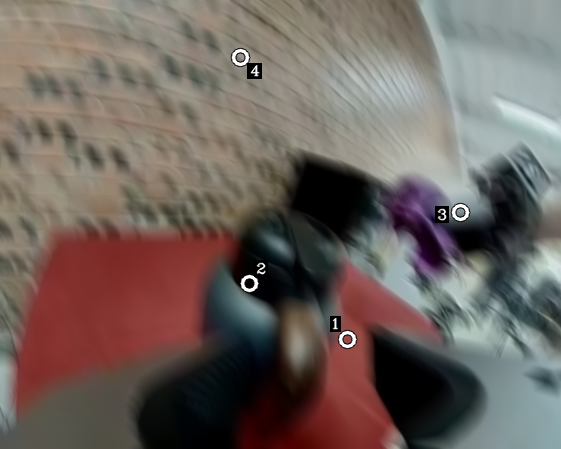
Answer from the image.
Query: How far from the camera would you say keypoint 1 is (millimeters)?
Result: ~333 millimeters
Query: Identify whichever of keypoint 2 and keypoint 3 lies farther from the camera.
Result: keypoint 3
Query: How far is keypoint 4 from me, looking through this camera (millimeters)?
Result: ~572 millimeters
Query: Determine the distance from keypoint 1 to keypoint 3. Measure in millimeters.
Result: ~297 millimeters
